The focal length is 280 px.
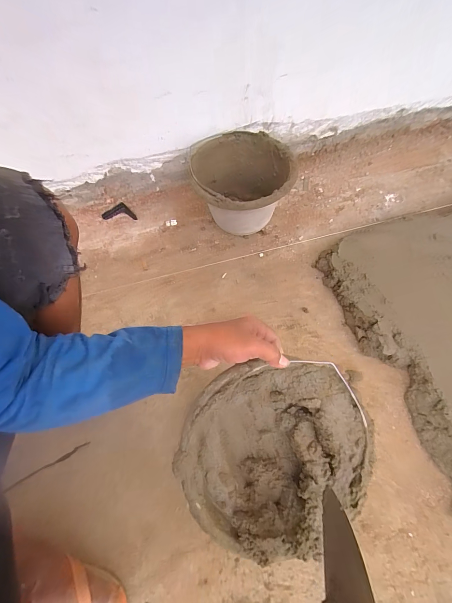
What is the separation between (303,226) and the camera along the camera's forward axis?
815 millimetres

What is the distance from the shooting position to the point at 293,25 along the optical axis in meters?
0.632

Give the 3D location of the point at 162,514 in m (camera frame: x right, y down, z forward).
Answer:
(-0.115, 0.383, 0.510)

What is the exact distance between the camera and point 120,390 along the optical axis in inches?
12.65

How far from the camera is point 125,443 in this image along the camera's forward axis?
1.808 feet

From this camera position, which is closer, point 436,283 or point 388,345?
point 388,345

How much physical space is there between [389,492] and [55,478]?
23.30 inches

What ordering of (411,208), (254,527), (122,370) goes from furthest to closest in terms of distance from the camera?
(411,208), (254,527), (122,370)

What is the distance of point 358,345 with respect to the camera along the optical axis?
62.5 centimetres

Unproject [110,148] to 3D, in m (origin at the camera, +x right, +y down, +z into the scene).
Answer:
(-0.324, -0.430, 0.798)

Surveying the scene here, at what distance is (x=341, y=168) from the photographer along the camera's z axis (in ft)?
3.063

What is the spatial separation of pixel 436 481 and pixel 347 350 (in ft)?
0.871

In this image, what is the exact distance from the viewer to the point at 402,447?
53.0cm

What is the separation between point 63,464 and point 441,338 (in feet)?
2.606

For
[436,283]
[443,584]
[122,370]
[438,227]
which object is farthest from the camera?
[438,227]

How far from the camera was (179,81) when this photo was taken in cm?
67.7

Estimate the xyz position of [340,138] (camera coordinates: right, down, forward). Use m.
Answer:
(0.374, -0.531, 0.923)

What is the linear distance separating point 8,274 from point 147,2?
47.6cm

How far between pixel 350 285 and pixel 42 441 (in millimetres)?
709

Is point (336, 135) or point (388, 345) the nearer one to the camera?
point (388, 345)

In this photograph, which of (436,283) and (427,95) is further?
(427,95)

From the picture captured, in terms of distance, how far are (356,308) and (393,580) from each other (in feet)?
1.530

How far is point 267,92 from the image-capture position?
0.746 m
